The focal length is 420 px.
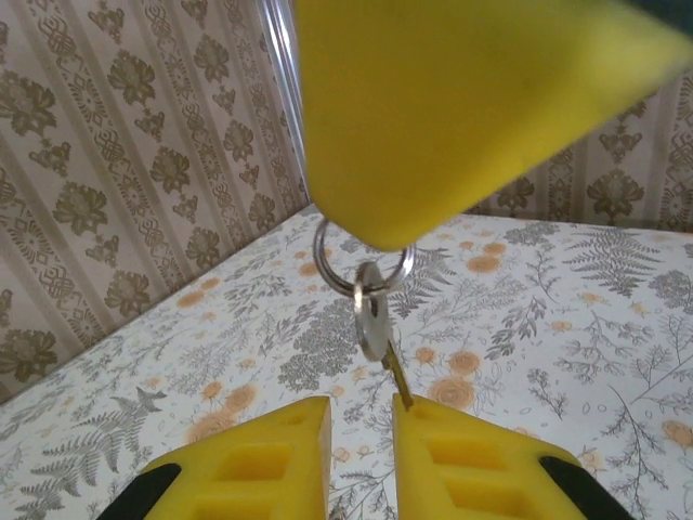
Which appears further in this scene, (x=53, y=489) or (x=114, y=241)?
(x=114, y=241)

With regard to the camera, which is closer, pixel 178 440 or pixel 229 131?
pixel 178 440

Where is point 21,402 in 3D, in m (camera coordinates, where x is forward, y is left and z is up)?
(0.479, 0.378, -0.163)

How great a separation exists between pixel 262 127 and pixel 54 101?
1.097 feet

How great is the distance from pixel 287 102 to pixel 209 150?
7.61 inches

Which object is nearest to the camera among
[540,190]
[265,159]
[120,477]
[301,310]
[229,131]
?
[120,477]

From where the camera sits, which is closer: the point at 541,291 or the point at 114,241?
the point at 541,291

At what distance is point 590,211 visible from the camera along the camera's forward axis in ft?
1.999

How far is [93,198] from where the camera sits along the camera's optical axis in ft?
1.858

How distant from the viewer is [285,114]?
81.3 cm

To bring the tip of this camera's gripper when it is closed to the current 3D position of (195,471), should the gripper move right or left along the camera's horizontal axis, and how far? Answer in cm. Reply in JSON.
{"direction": "left", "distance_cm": 2.5}

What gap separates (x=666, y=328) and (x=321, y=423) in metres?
0.424

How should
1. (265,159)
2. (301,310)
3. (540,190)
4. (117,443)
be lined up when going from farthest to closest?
(265,159) → (540,190) → (301,310) → (117,443)

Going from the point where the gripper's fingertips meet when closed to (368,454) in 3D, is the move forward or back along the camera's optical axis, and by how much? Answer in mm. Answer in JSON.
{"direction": "forward", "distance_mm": 240}

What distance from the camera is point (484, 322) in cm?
44.1

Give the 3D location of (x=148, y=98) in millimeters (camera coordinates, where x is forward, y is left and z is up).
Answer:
(606, 292, 235)

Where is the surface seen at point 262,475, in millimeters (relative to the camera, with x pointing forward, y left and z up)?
(73, 15, -37)

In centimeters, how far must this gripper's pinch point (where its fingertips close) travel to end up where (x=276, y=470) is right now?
2.6

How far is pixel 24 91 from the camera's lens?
491 mm

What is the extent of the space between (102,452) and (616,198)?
684mm

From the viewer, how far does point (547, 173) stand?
2.032ft

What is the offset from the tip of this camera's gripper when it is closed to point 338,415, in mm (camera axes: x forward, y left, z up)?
(279, 12, -103)

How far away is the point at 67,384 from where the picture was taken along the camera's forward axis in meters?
0.493

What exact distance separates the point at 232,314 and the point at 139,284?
7.31 inches

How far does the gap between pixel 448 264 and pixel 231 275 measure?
0.328 metres

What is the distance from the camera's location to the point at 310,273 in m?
0.604

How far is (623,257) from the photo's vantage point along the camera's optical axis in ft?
1.598
